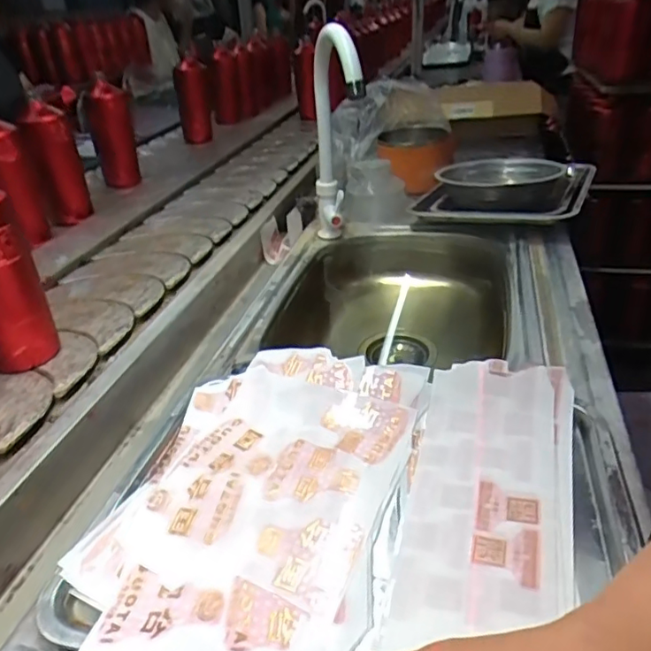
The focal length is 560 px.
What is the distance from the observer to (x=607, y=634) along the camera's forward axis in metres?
0.208

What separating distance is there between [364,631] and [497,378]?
0.847ft

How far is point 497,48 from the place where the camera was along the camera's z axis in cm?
195.8

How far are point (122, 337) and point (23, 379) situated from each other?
108 mm

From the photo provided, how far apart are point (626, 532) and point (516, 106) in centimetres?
122.0

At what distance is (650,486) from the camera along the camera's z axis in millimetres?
1240

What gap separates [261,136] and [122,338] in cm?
95.1

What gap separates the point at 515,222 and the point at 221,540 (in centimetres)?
63.7

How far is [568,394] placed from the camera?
0.500 meters

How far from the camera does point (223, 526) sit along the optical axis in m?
0.430

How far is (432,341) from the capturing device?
78.6 centimetres

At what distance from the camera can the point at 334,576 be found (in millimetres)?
388

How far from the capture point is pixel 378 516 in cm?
42.9

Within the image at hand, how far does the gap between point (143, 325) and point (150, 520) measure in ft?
0.982

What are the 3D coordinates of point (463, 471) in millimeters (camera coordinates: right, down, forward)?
(113, 119, 460)

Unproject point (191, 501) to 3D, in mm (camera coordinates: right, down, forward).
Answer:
(-108, 141, 455)

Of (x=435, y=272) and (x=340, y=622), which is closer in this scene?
(x=340, y=622)

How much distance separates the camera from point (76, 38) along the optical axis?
6.768ft

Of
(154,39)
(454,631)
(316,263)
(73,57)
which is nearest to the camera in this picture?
(454,631)

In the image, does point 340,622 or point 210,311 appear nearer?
point 340,622

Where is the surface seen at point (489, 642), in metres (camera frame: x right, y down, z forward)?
(0.064, 0.124, 0.220)

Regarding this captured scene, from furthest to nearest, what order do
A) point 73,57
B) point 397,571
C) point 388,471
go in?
1. point 73,57
2. point 388,471
3. point 397,571
